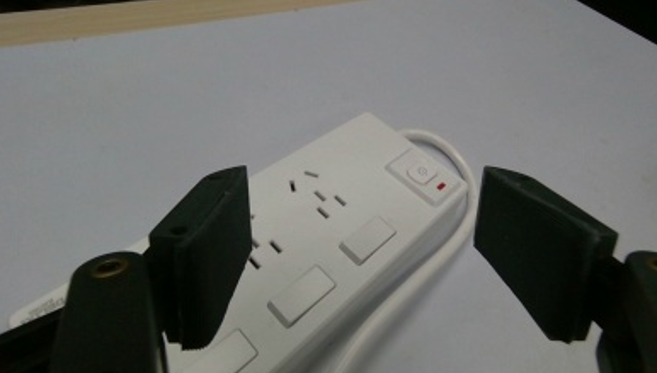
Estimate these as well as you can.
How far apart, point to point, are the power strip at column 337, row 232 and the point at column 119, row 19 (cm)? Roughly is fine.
34
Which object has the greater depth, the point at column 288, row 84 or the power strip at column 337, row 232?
point at column 288, row 84
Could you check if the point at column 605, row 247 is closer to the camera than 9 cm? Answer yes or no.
yes
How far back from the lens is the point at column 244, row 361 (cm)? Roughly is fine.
14
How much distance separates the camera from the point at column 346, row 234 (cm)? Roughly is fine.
19
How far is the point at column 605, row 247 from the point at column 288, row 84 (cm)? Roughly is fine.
27
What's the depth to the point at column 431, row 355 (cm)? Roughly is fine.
18
